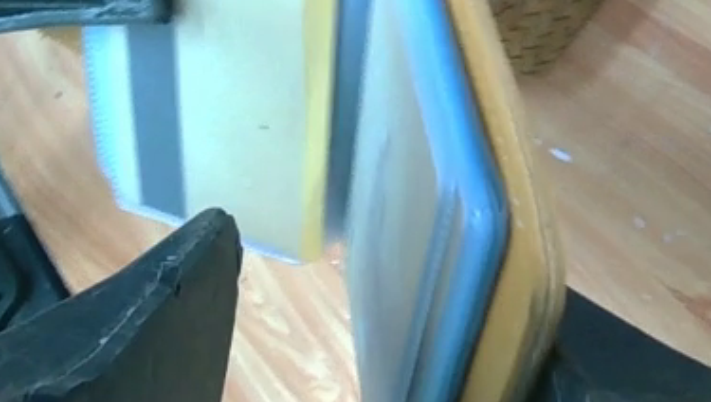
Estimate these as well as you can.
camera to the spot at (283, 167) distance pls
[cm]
Close to 18.0 centimetres.
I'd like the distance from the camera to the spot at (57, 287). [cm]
It's roughly 43.8 centimetres from the lens.
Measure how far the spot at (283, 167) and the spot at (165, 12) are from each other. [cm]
I'd say 4.2 centimetres.
